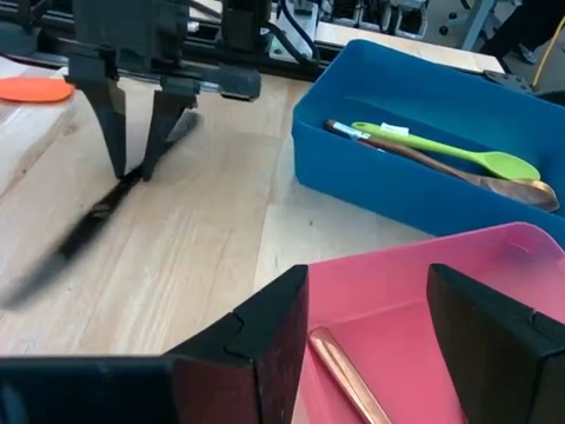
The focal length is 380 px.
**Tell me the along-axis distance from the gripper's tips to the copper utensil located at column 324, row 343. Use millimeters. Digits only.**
102

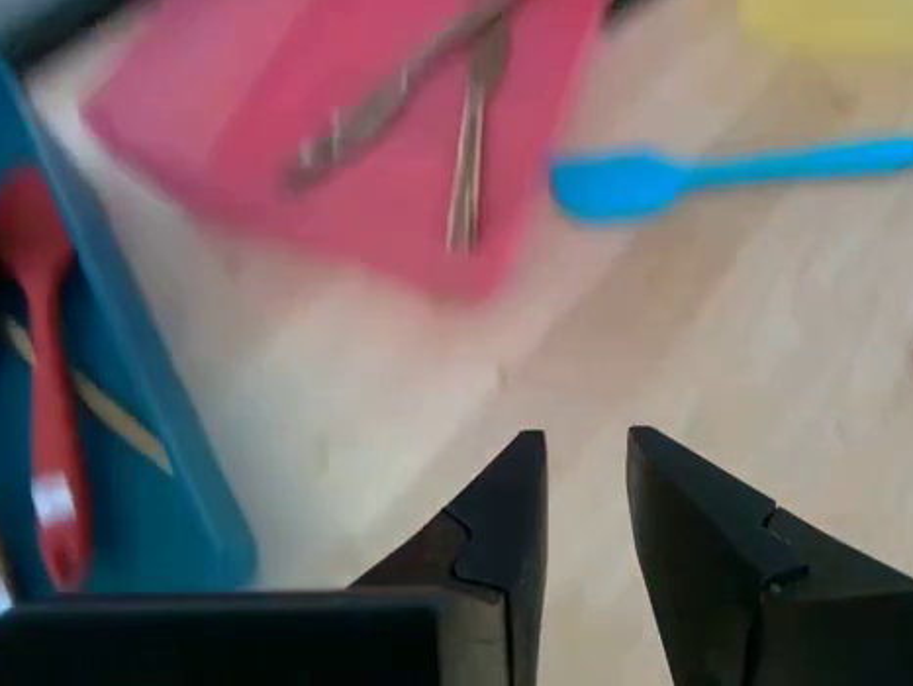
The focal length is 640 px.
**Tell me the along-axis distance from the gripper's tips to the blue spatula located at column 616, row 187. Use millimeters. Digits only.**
231

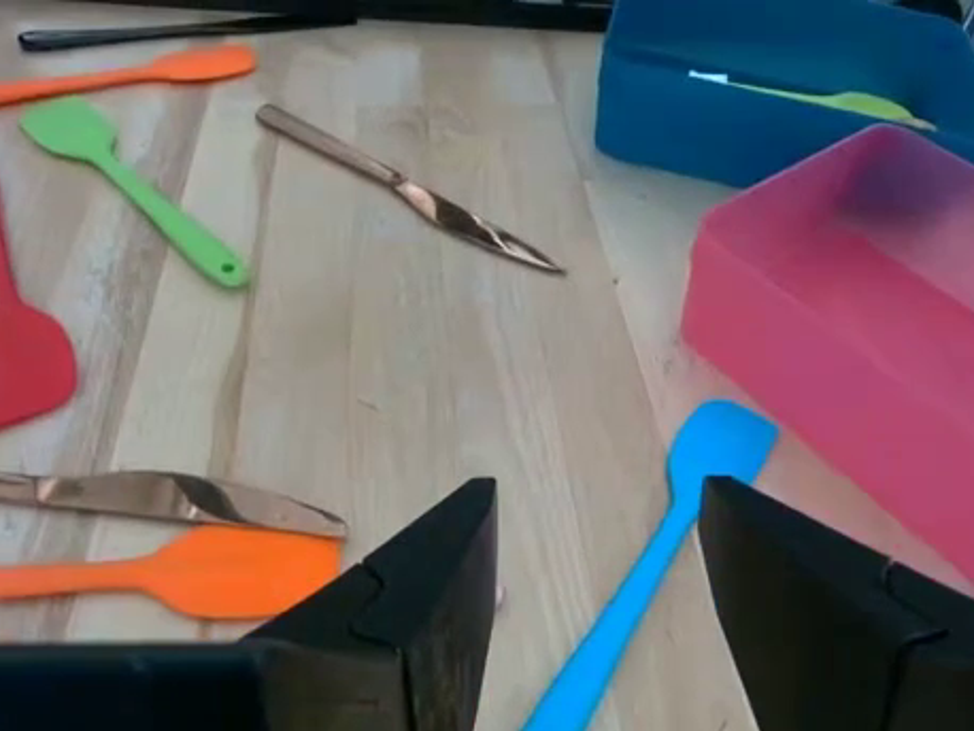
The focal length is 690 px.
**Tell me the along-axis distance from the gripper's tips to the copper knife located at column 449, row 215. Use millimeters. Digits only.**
311

